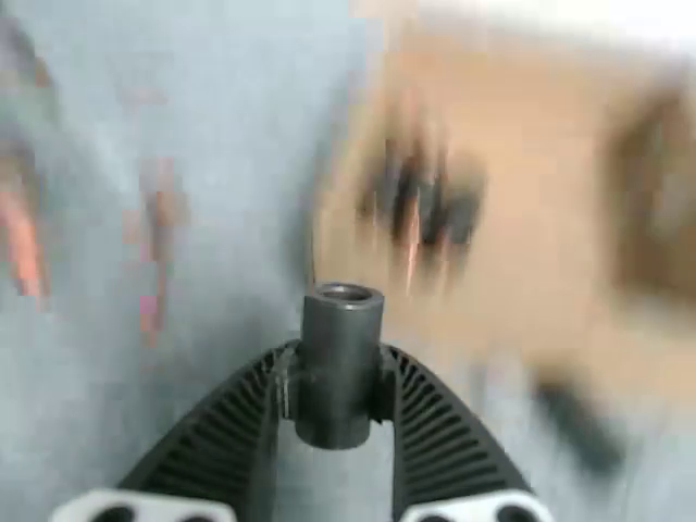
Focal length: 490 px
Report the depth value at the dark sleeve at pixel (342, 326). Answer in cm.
About 11.1 centimeters.

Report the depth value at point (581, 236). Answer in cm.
About 24.5 centimeters.

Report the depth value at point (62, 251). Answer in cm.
About 21.8 centimeters.

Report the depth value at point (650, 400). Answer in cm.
About 19.1 centimeters.

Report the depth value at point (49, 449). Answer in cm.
About 17.1 centimeters.

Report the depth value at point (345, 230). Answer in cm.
About 17.3 centimeters.

